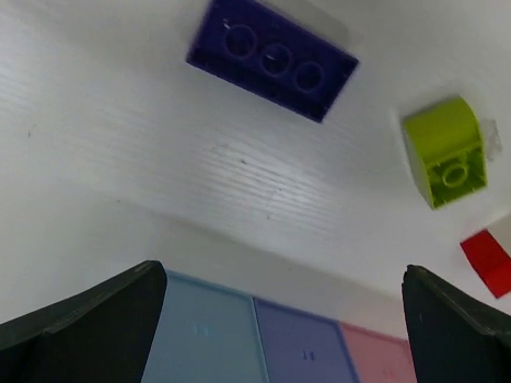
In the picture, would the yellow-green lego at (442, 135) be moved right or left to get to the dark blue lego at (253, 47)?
left

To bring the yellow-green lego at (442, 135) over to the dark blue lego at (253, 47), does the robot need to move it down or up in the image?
up

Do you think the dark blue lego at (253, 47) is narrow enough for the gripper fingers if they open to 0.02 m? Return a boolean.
false

